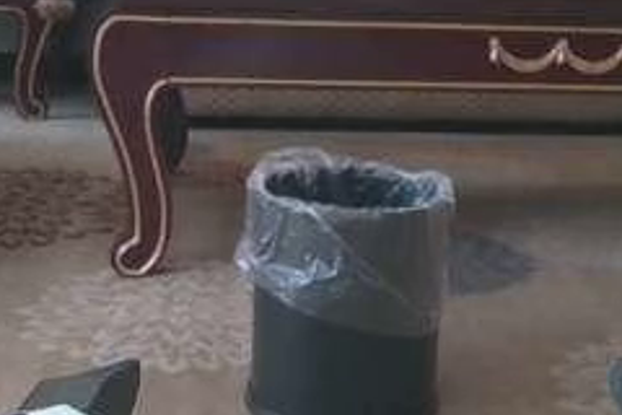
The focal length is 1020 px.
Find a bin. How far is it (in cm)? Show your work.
Pixel: (348, 291)
Endpoints: (251, 289), (442, 307)
Apparent size = √((442 − 251)² + (307 − 289)²) = 192 px
Physical size ≈ 21.2 cm
Distance from the camera = focal length × physical size ÷ apparent size = 1020 × 21.2 ÷ 192 = 112.6 cm
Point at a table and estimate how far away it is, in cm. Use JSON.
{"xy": [602, 6], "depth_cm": 160.5}
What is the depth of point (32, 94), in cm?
287.5
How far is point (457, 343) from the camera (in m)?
1.405
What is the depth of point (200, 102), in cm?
276.6
